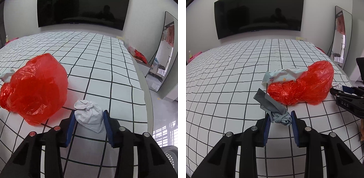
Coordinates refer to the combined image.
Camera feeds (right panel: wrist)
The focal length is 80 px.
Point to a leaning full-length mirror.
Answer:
[341, 37]

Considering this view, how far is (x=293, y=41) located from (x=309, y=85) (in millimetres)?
486

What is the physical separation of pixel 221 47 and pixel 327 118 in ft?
2.784

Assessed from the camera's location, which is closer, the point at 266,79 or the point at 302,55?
the point at 266,79

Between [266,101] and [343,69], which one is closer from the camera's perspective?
[266,101]

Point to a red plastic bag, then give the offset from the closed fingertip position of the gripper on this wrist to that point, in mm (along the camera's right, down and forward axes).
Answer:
(303, 87), offset (46, -42, 30)

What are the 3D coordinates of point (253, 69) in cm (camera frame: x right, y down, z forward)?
(-7.4, -6.8, 27.9)

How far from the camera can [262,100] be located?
10.8 centimetres

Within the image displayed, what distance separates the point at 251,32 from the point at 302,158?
1513 mm

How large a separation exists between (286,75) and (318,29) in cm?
144.1

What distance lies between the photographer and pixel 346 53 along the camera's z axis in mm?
1073

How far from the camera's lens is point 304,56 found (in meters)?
0.354

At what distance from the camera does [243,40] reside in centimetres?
119.8

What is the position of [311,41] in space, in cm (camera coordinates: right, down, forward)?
(62.6, -84.2, 119.4)

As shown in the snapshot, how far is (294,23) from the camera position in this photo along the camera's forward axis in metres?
0.964

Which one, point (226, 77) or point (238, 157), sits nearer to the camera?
point (238, 157)

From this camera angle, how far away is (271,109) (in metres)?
0.114

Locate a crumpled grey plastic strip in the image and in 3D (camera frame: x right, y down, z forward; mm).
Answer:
(270, 104), at (-7, 21, 113)

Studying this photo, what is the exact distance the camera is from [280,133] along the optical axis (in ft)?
0.468

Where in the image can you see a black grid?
[226, 89]

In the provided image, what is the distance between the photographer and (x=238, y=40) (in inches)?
46.34
